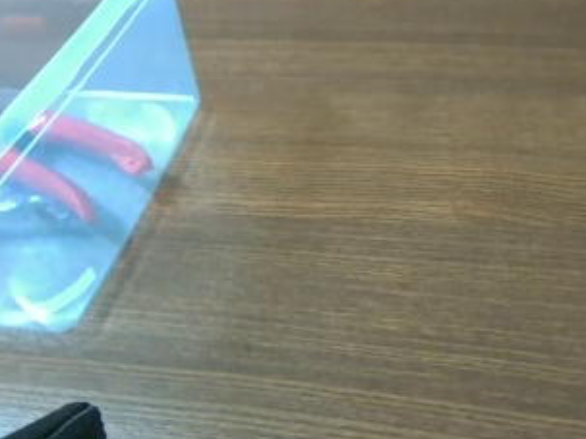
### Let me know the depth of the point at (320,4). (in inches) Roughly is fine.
Approx. 17in

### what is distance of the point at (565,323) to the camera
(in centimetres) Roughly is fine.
Approx. 24cm

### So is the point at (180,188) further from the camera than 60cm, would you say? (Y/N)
N

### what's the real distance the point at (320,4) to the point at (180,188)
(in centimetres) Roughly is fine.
Approx. 18cm

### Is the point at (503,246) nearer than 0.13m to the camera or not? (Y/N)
N

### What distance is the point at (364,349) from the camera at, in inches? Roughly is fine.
Approx. 10in

